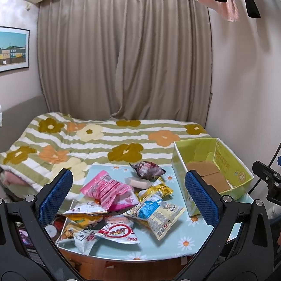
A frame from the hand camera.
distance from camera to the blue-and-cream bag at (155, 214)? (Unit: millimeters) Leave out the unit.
313
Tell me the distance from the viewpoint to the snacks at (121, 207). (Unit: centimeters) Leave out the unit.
37.9
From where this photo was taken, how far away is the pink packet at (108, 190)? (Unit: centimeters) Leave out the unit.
36.8
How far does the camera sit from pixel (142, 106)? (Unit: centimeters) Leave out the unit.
163.3
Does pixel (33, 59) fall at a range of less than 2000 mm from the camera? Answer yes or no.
yes
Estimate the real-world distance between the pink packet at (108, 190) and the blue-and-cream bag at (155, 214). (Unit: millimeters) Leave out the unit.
154
